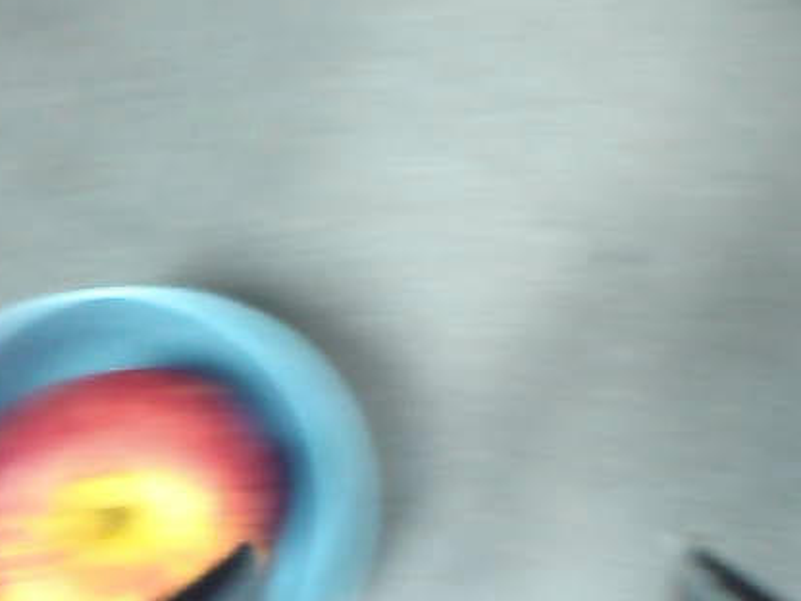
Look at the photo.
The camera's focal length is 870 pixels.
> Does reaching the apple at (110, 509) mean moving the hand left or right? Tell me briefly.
The apple at (110, 509)? left.
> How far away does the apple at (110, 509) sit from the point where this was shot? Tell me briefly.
21.7 centimeters.
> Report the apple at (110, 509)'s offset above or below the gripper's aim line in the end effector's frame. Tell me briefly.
Go 3.2 centimeters down.
